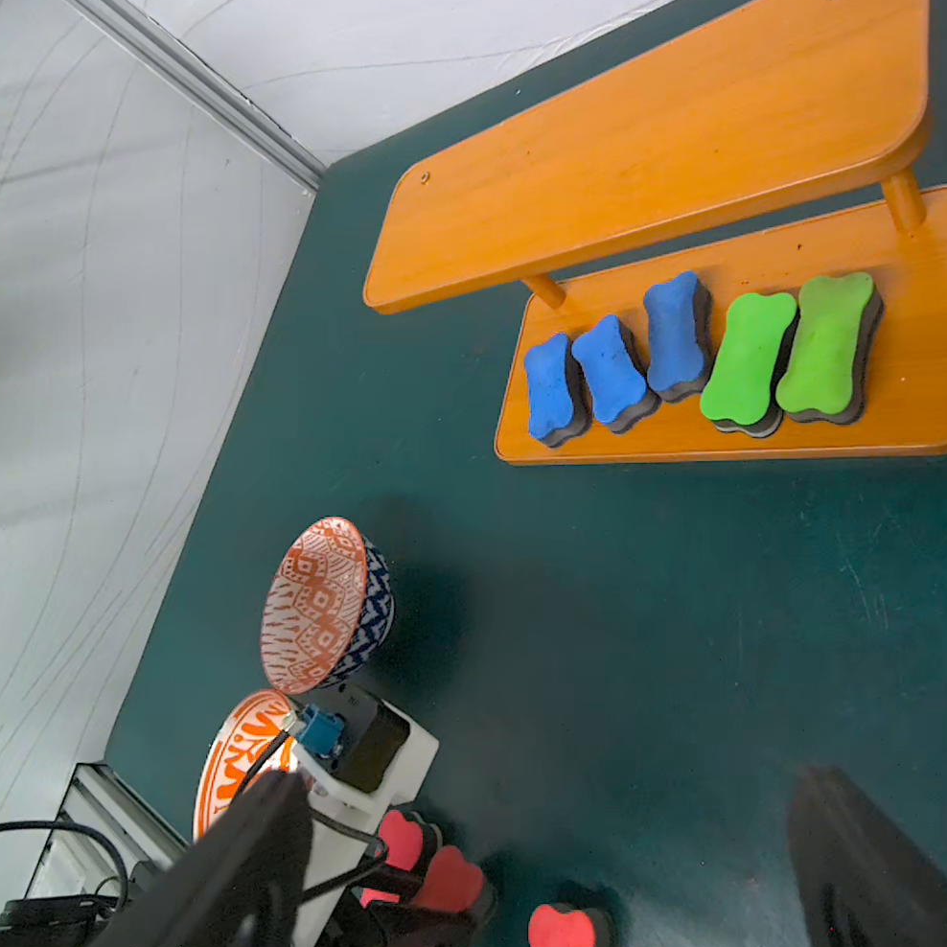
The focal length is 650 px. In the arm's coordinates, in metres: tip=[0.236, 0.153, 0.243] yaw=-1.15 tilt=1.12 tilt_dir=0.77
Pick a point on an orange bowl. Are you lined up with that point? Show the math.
Orange bowl: pixel (319, 603)
Going straight down, the gripper lands at: (885, 857)
Offset right in the picture ≈ -0.331 m
Offset up in the picture ≈ 0.149 m
Picture right, in the arm's axes = (cos(yaw), sin(yaw)) = (cos(-1.15), sin(-1.15)) = (0.408, -0.913)
Picture up, in the arm's axes = (-sin(yaw), cos(yaw)) = (0.913, 0.408)
Move = offset right × picture right + offset up × picture up = -0.331 × (0.408, -0.913) + 0.149 × (0.913, 0.408) = (0.001, 0.363) m
Target = tip + move = (0.236, 0.153) + (0.001, 0.363) = (0.237, 0.516) m
Length of the move = √(0.001² + 0.363²) = 0.363 m
Lined up (within 0.02 m)? 0.363 ≥ 0.02, so no
